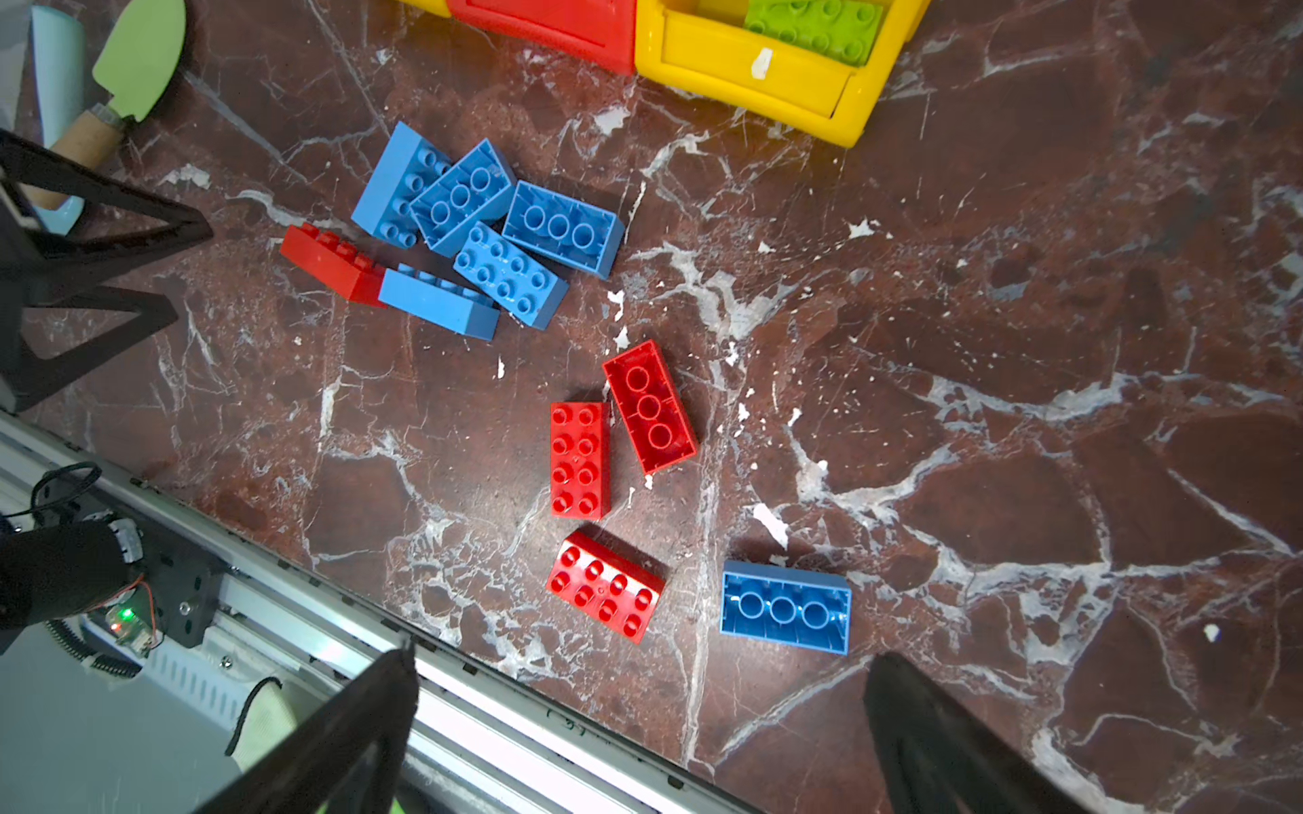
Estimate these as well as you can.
Suppose a straight sweep across the picture passes the glossy red brick located at (581, 431) and then the blue brick located at (789, 606). Does it end on the left or right side?
right
Reading the photo as a north-up map, which of the red lego located at (594, 578) or the glossy red brick located at (581, 431) would you reach first when walking in from its northern edge?
the glossy red brick
To nest the glossy red brick located at (581, 431) onto the blue brick located at (789, 606), which horizontal direction must the glossy red brick located at (581, 431) move as the camera sees it: right or left?
right
